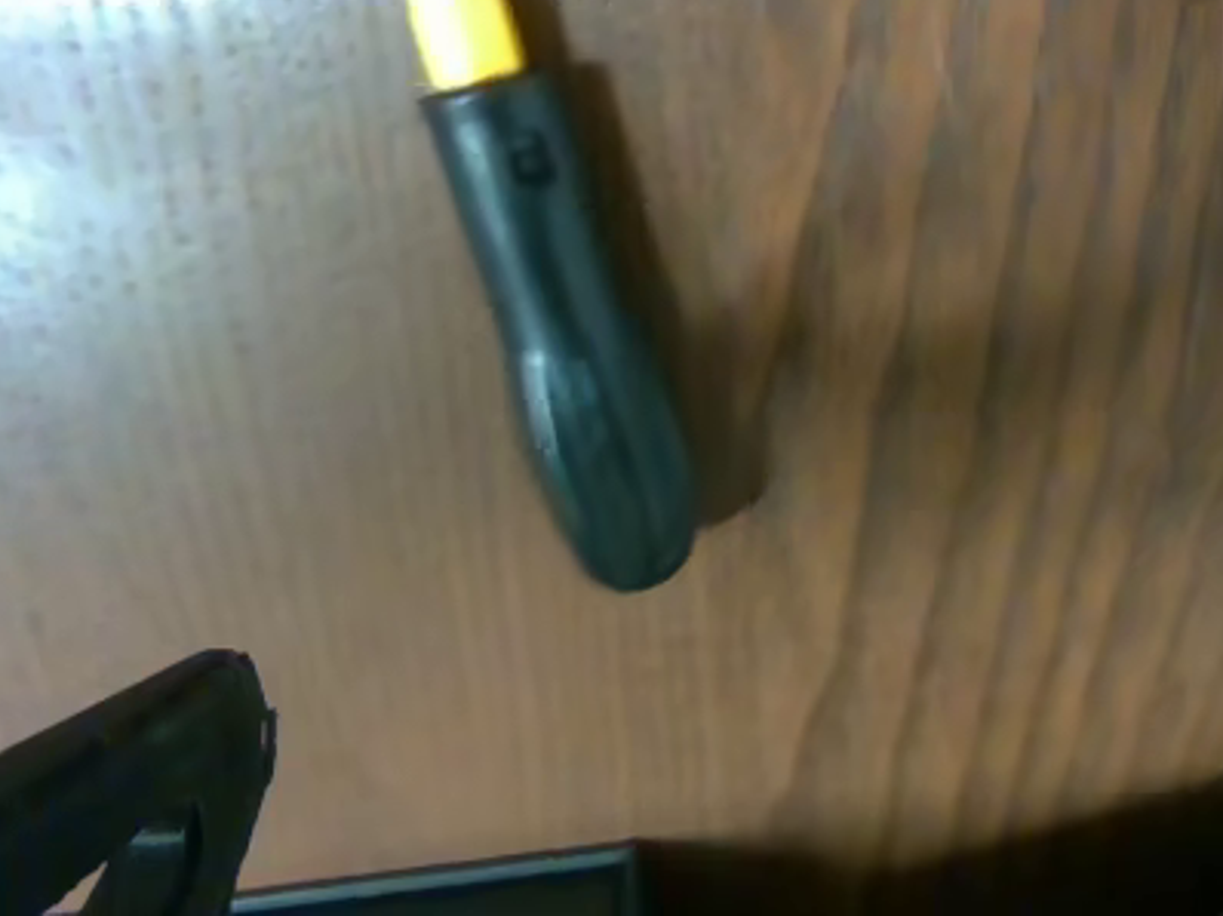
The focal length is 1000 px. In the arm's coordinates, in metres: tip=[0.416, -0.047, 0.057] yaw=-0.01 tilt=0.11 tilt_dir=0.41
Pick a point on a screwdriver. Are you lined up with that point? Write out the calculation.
Screwdriver: at (597, 407)
Spot straight below the gripper: (709, 405)
Offset right in the image ≈ -0.016 m
Offset up in the image ≈ 0.009 m
Image right, in the arm's axes = (cos(yaw), sin(yaw)) = (cos(-0.01), sin(-0.01)) = (1.000, -0.010)
Image up, in the arm's axes = (-sin(yaw), cos(yaw)) = (0.010, 1.000)
Move = offset right × image right + offset up × image up = -0.016 × (1.000, -0.010) + 0.009 × (0.010, 1.000) = (-0.016, 0.009) m
Goal = tip + move = (0.416, -0.047) + (-0.016, 0.009) = (0.400, -0.038) m
Distance to move = √((-0.016)² + 0.009²) = 0.018 m
Lined up (within 0.02 m)? 0.018 < 0.02, so yes
